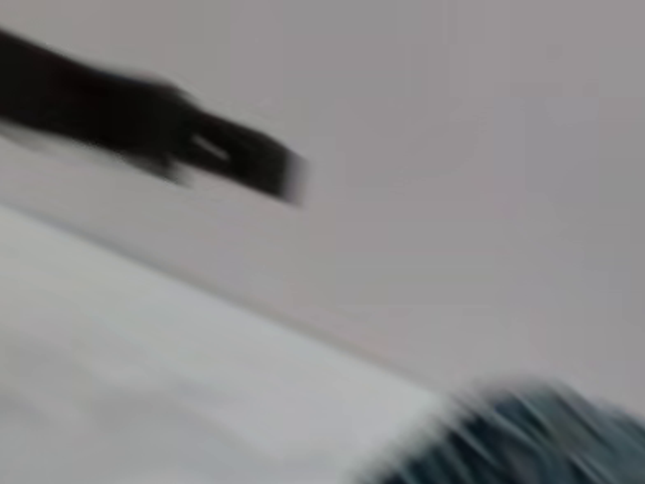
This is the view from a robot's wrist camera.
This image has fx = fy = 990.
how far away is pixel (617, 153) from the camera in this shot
441 millimetres
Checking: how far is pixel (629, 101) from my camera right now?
436 millimetres
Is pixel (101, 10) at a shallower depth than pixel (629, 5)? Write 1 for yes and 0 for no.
0
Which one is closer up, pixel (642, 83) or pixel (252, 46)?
pixel (642, 83)
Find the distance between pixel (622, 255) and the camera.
448 millimetres
